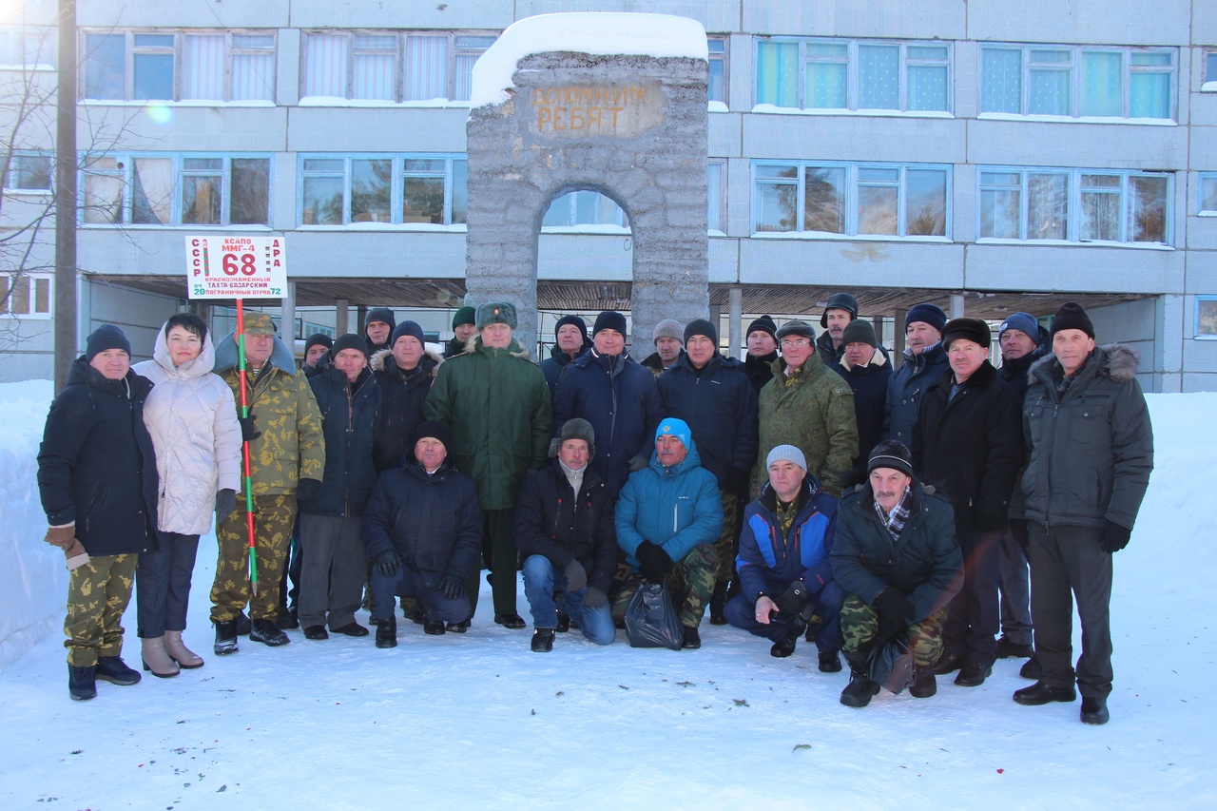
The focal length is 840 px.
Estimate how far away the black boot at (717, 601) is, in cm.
559.8
